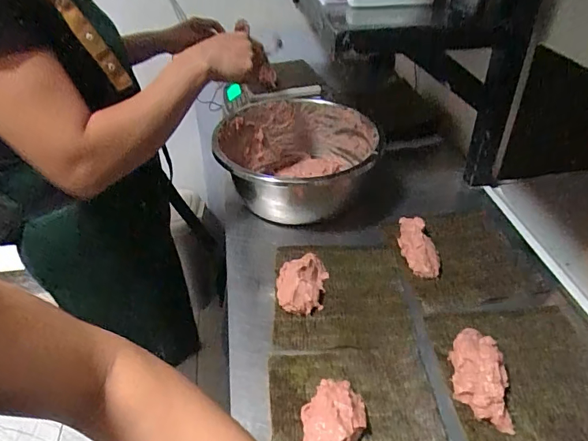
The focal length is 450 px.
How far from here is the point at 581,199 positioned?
0.86 metres

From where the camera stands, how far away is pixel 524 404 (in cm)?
51.7

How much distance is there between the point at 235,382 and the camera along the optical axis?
1.968 feet

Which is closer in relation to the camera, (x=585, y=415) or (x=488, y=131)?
(x=585, y=415)

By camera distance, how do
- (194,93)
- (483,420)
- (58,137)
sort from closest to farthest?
(483,420), (58,137), (194,93)

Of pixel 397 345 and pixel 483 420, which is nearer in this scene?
pixel 483 420

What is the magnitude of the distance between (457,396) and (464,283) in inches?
7.69

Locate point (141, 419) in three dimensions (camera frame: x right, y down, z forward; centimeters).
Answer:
(-10.9, 14.2, 32.1)

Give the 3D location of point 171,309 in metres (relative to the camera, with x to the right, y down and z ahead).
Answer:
(-0.265, 0.192, 0.970)

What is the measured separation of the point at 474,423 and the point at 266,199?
1.427ft

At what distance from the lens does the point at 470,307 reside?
0.63 metres

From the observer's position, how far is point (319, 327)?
61.8cm

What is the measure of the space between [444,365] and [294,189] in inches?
13.17

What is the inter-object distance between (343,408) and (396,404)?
0.07 metres

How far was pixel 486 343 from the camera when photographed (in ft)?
1.78

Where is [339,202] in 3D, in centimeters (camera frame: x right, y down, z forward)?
(7.7, -3.1, 76.0)

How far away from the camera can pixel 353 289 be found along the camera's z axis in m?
0.69

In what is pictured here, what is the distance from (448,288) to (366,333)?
5.84 inches

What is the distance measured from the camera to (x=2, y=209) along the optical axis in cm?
74.1

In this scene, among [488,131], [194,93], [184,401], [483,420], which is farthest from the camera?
[194,93]

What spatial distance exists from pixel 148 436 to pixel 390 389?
314 millimetres

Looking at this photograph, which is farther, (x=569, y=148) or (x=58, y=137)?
(x=569, y=148)

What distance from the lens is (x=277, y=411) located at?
51.1 centimetres
